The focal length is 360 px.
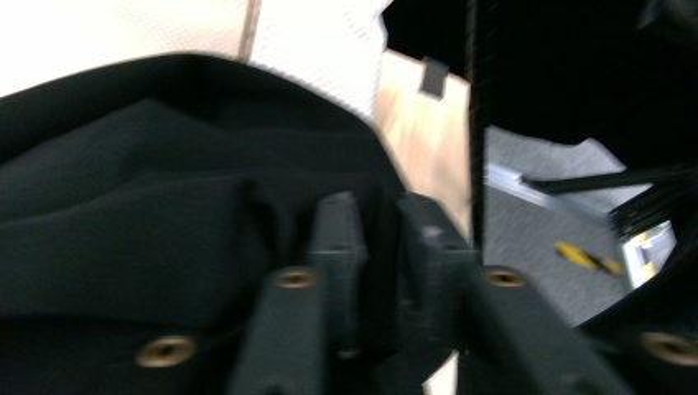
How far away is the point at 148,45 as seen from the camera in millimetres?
243

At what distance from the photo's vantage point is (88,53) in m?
0.227

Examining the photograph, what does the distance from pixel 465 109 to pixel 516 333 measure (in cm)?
27.3

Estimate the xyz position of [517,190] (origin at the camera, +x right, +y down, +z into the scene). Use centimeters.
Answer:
(58.9, -2.7, 124.5)

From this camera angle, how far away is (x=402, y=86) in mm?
293

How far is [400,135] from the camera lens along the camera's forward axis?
266mm

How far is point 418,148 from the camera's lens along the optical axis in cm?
26.5

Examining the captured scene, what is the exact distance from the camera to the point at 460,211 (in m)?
0.249

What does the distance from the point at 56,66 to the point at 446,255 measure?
25.9 centimetres

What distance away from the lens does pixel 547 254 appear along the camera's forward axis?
1.160 metres

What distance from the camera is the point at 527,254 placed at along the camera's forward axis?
44.81 inches

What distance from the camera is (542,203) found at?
4.158 ft

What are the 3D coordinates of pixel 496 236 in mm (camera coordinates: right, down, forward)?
(469, 123, 1139)

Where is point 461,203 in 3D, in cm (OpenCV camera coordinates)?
(7.9, 0.4, 25.2)
